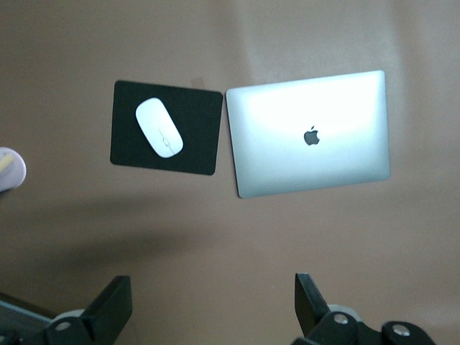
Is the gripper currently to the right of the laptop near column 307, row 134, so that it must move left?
no
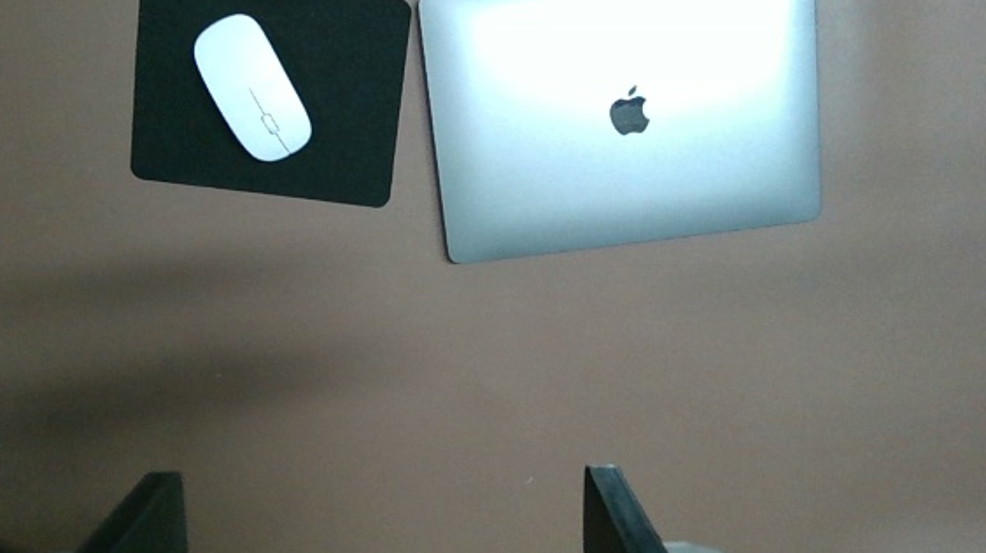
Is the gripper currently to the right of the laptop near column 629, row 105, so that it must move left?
no
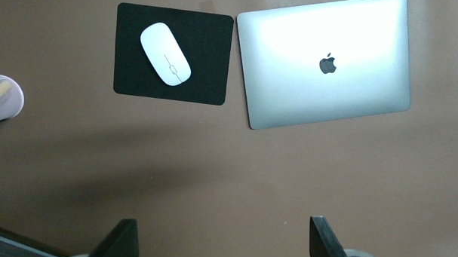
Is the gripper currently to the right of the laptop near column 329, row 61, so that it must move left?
no
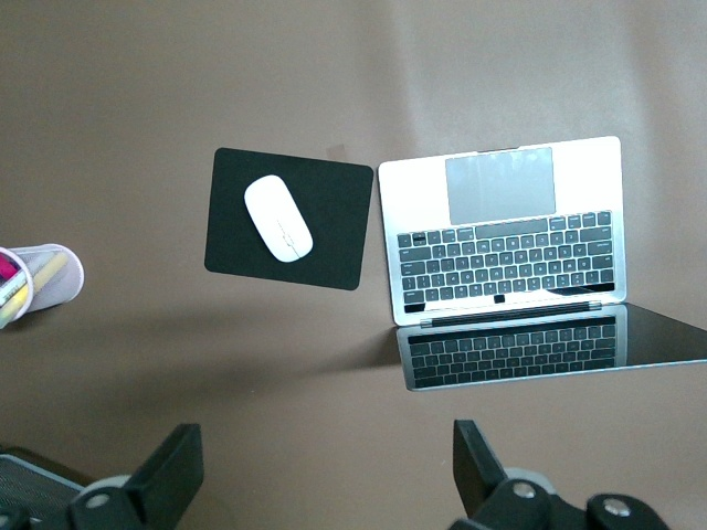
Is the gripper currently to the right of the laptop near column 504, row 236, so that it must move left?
no
